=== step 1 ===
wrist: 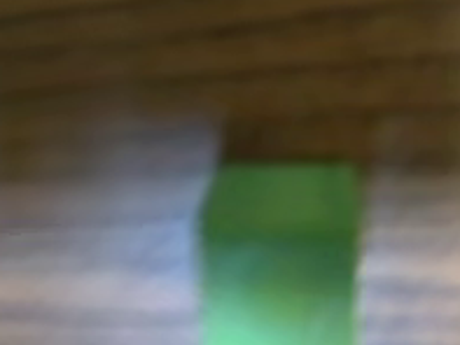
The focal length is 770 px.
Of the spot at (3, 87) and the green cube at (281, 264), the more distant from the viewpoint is the spot at (3, 87).
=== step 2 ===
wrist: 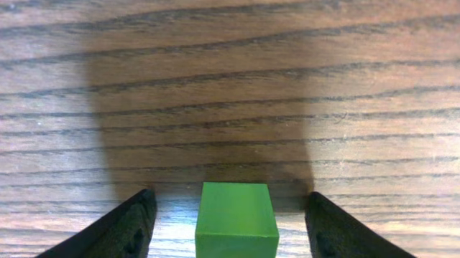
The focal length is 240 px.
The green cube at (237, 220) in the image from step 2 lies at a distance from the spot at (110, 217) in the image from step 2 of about 3.9 centimetres.
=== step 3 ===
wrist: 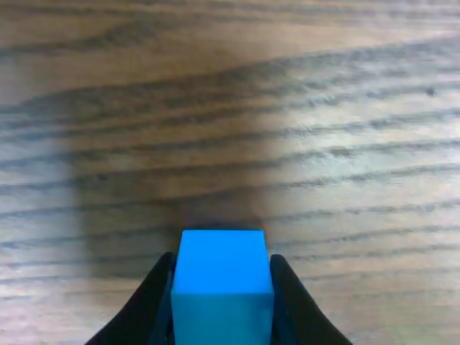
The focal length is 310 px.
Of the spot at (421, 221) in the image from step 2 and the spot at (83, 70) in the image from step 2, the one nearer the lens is the spot at (83, 70) in the image from step 2.
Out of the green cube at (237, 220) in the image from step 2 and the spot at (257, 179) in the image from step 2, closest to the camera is the green cube at (237, 220) in the image from step 2.
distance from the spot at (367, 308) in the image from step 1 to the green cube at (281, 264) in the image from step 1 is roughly 4.0 centimetres
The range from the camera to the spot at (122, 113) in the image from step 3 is 8.1 centimetres.
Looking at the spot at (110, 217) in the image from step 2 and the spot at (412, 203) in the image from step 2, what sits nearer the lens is the spot at (110, 217) in the image from step 2.
